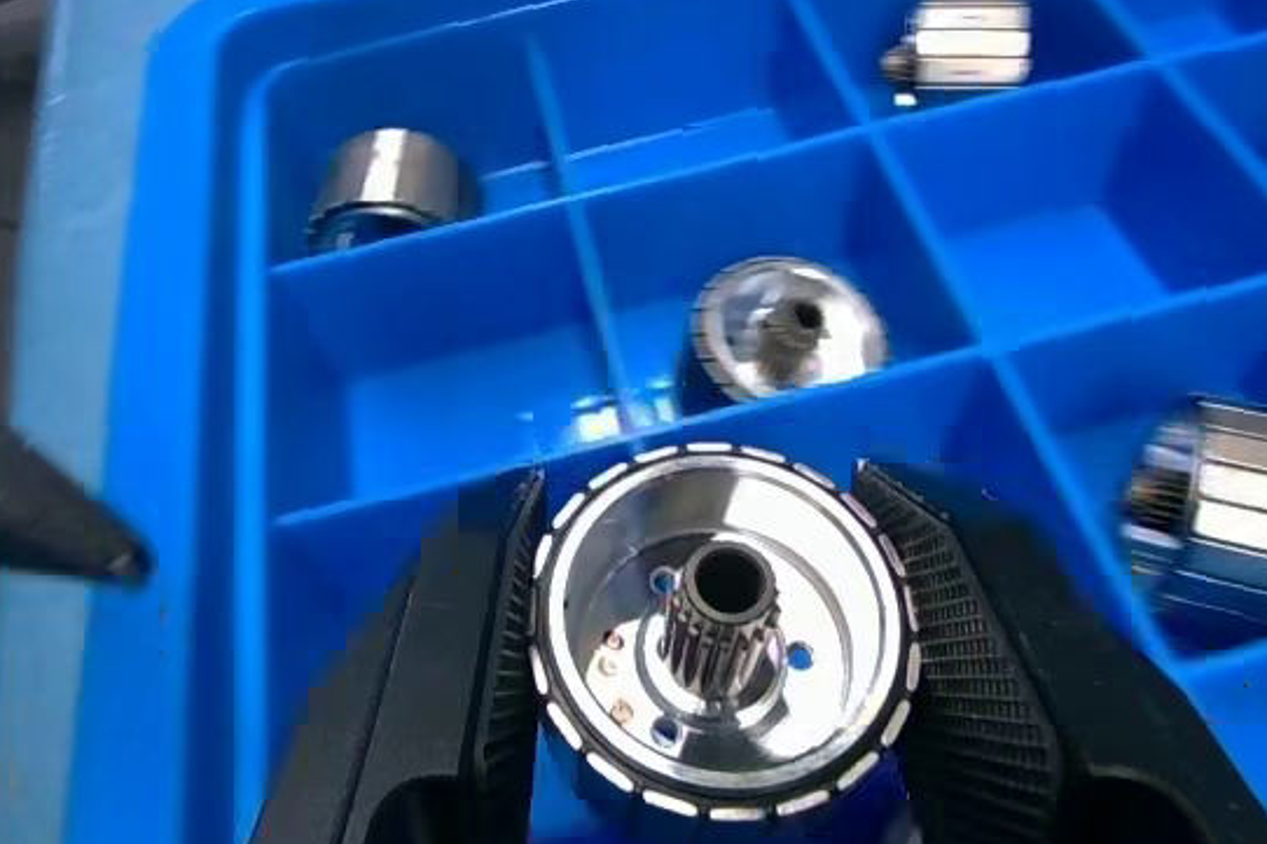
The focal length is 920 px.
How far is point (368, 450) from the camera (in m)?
0.167
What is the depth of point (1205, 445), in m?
0.134
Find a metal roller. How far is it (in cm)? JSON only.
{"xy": [398, 183], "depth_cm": 16.4}
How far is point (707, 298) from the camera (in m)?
0.154
